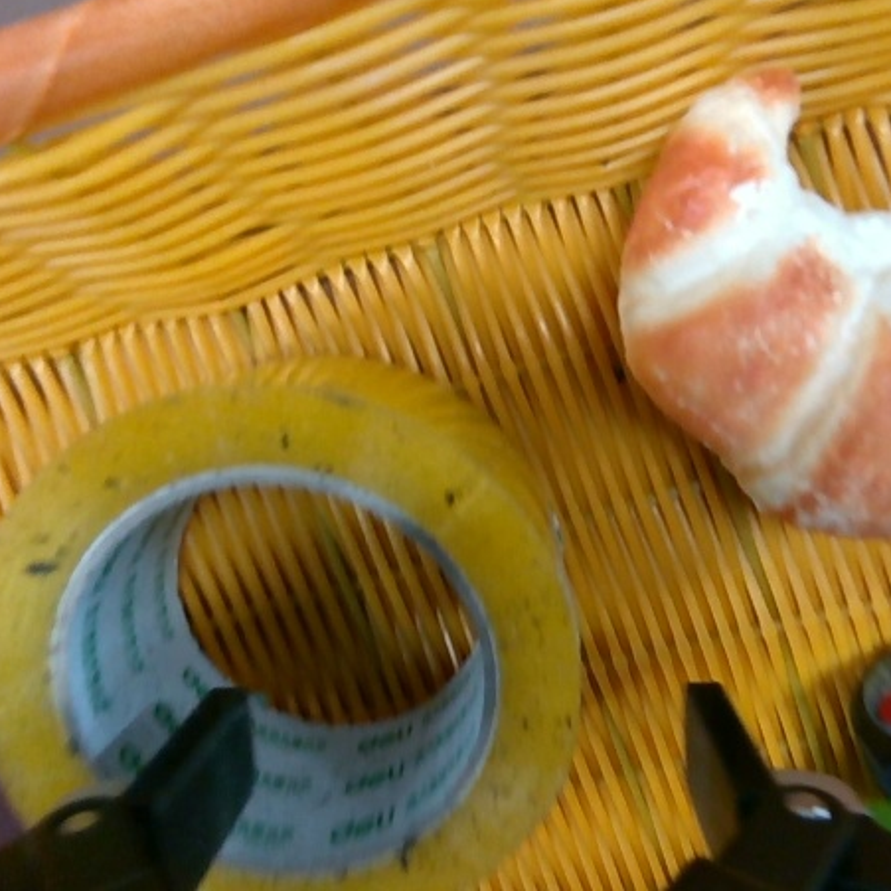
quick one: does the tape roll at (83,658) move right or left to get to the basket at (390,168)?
right
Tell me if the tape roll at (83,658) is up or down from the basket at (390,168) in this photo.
down
